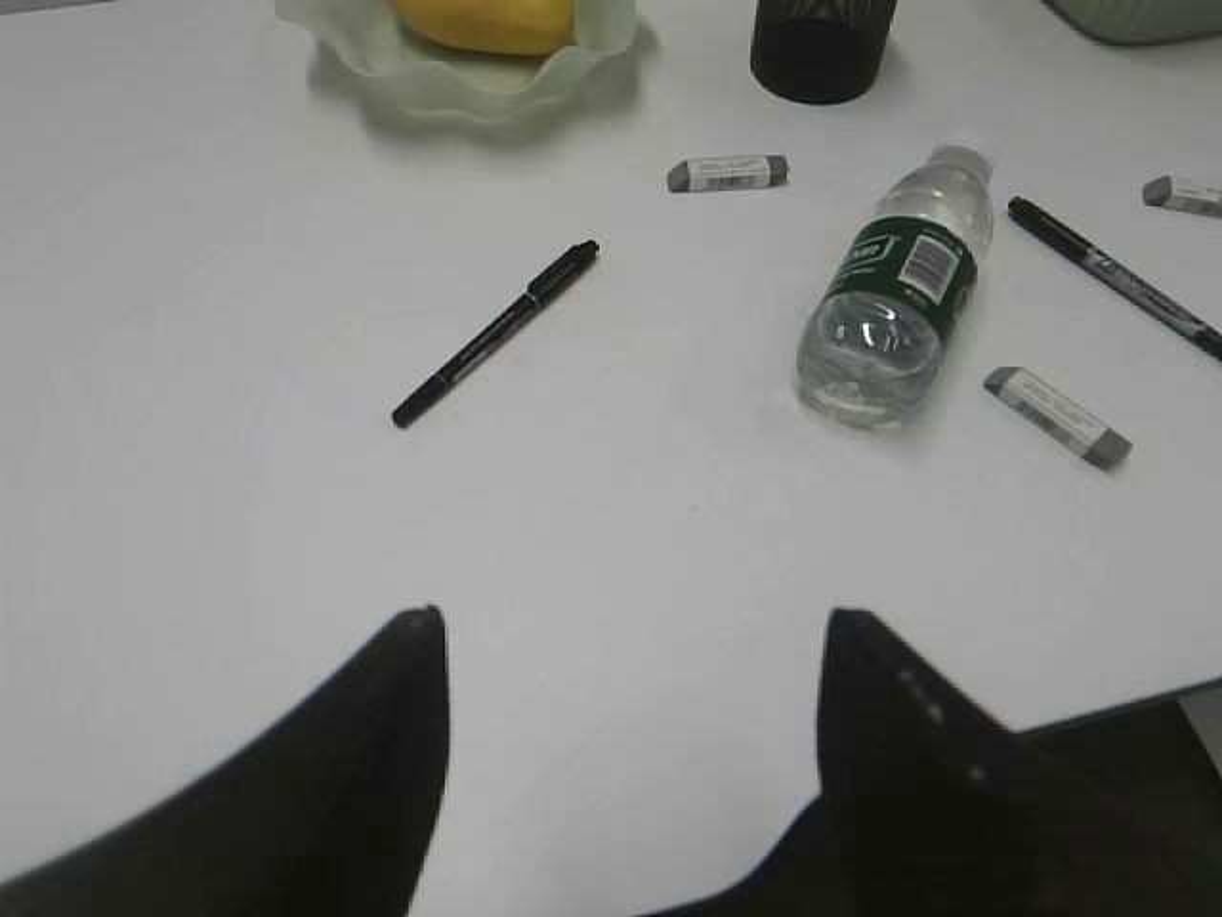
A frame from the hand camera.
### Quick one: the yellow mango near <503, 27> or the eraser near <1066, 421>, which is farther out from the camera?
The more distant is the yellow mango.

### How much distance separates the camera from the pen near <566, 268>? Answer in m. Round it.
Close to 0.47m.

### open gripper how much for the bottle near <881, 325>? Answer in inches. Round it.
I'd estimate 2in.

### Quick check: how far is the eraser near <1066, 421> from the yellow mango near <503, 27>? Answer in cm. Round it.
37cm or so.

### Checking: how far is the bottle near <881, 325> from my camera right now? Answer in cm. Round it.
That's 39cm.

